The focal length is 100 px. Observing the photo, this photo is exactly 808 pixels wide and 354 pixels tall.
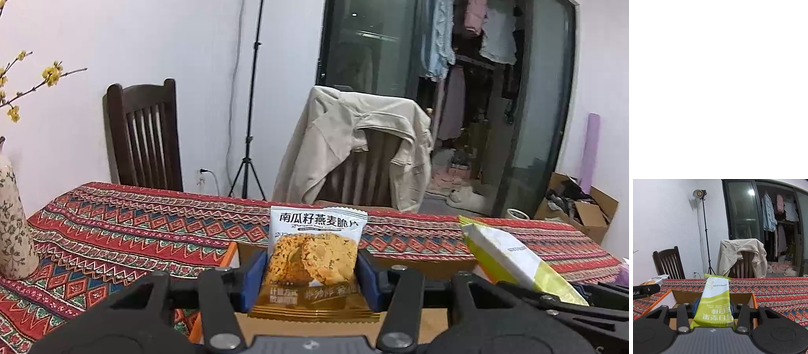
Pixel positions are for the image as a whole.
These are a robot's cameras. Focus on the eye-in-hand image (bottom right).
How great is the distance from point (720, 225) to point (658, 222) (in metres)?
1.150

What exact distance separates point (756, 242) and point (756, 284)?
2.216 ft

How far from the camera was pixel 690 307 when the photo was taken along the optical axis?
0.306 ft

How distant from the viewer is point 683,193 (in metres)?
1.258

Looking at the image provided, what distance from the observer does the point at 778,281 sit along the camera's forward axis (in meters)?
0.522

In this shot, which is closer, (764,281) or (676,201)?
(764,281)

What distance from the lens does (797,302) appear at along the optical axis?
31.5 cm

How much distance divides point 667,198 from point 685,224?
20.65 inches

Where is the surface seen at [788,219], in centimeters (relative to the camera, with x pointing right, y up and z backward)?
(192.4, 137.4, -212.8)

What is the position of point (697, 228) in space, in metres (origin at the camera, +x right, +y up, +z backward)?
(-0.407, 0.689, -1.682)

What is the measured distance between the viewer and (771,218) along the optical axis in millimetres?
2022

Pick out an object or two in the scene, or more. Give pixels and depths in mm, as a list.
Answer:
- green bar wrapper (716, 299): 116 mm
- box (686, 294): 368 mm

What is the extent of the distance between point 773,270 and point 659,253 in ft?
9.671

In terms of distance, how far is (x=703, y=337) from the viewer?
0.146ft

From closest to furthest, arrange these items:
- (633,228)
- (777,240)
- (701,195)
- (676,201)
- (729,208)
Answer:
(633,228) → (676,201) → (701,195) → (729,208) → (777,240)

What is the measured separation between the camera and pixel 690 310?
9.0 cm

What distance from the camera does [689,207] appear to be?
57.66 inches

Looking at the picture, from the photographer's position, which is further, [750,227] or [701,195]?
[750,227]
